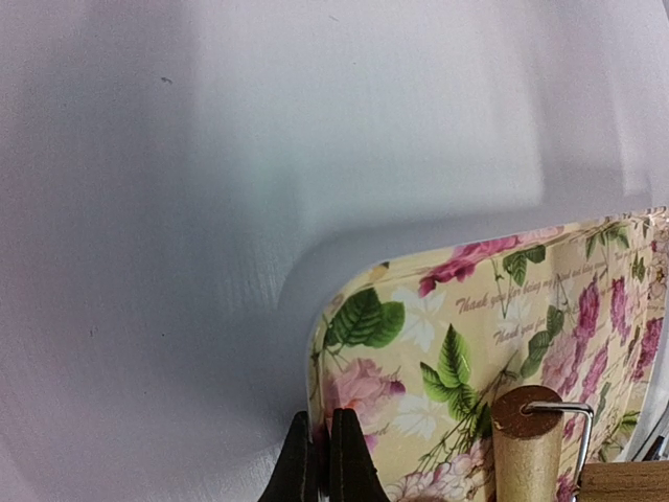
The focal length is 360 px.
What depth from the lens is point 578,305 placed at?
0.486 feet

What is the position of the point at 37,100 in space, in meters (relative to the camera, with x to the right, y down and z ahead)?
(-0.075, -0.037, 0.066)

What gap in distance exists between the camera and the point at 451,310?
112 mm

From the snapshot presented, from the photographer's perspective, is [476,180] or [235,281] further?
[476,180]

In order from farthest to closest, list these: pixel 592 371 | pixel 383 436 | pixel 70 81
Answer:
pixel 592 371
pixel 383 436
pixel 70 81

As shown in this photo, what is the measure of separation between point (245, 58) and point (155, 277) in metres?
0.063

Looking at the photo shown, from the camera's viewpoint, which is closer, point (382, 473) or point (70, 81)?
point (70, 81)

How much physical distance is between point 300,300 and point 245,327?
0.056 feet

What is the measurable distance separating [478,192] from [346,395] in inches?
3.29

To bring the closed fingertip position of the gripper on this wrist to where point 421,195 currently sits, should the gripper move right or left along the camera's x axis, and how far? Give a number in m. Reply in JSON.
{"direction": "right", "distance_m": 0.031}

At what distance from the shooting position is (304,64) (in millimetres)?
93

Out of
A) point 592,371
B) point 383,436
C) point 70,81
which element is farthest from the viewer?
point 592,371

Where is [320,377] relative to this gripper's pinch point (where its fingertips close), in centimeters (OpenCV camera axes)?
(-0.2, -1.5, 0.1)

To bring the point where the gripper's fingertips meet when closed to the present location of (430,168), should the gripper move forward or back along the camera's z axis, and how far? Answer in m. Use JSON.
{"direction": "forward", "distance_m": 0.018}

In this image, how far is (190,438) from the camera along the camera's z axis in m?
0.089

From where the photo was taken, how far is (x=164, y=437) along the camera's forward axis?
86mm

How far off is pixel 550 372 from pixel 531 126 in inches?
4.58

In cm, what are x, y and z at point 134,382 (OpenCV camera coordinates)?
(-5.2, 3.7, 8.2)

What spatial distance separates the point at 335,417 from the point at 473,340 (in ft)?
0.198

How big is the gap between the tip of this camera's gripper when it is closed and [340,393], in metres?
0.010

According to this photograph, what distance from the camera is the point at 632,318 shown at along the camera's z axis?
0.186m

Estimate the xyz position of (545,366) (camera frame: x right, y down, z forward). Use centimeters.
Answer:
(10.4, 5.7, 14.0)

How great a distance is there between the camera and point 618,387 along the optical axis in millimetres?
192

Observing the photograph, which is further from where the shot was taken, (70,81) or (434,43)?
(434,43)

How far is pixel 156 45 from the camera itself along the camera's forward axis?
0.077 m

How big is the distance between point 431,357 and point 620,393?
0.756 feet

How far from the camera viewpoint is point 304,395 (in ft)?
0.332
